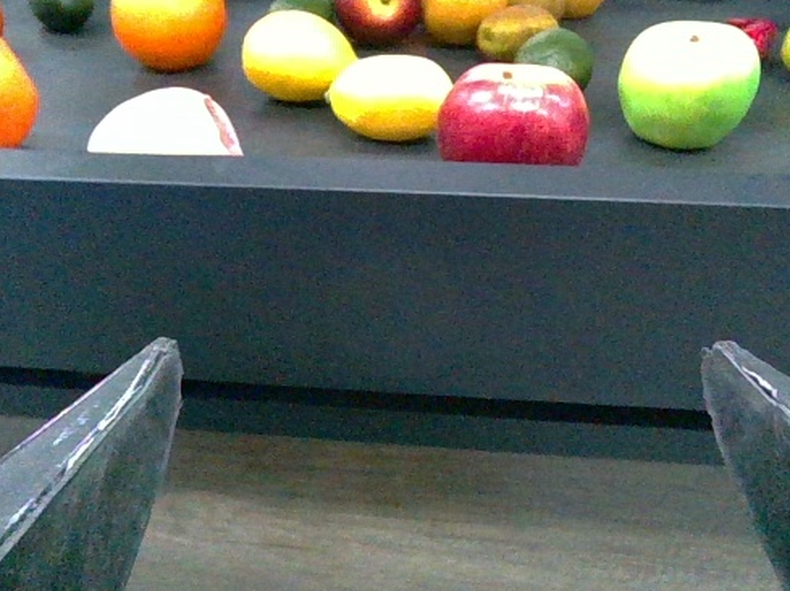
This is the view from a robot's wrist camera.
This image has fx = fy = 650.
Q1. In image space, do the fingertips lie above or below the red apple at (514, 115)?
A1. In the camera image, the fingertips are below the red apple at (514, 115).

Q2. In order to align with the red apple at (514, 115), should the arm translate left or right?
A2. Pretty sure it's right.

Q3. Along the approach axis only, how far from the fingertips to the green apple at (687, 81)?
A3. 28.3 centimetres forward.

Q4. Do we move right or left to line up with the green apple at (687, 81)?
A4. I'm going with right.

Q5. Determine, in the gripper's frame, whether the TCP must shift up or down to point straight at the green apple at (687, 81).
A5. Move the gripper down.

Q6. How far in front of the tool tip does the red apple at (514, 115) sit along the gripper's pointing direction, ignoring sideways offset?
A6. It's 21.8 centimetres.

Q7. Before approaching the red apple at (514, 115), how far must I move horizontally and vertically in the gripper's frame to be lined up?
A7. It's 5.4 centimetres right and 4.2 centimetres down.

